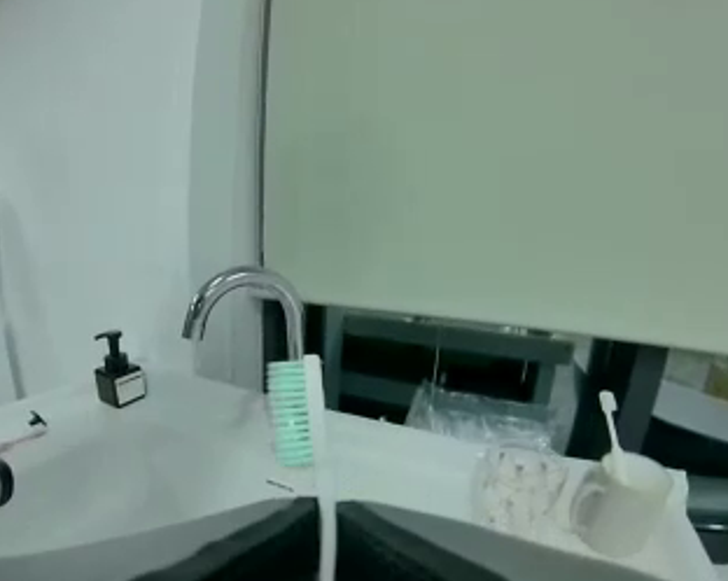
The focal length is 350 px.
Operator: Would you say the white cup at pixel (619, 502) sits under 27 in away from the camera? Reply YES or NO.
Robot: YES
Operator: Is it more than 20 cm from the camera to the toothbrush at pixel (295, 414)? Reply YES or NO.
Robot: NO
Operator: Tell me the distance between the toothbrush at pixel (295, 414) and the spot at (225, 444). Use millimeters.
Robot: Straight line: 437 mm.
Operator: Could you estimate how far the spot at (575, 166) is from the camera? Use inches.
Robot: 21.0 in from the camera.
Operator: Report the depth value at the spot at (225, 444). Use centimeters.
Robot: Roughly 46.9 cm.
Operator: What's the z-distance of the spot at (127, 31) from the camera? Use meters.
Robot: 0.580 m from the camera.
